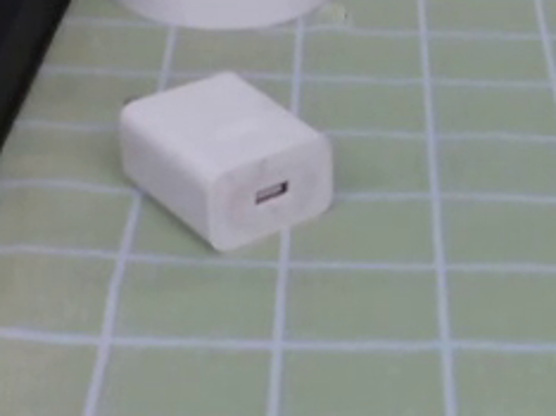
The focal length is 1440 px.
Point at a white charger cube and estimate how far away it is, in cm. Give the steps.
Location: (215, 148)
Opposite edges: (149, 95), (305, 220)
Apparent size = √((305 − 149)² + (220 − 95)²) = 200 px
Real size ≈ 6.2 cm
Distance from the camera = focal length × real size ÷ apparent size = 1440 × 6.2 ÷ 200 = 44.6 cm
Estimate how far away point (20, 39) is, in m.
0.504
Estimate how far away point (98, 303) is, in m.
0.422
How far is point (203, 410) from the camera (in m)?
0.392
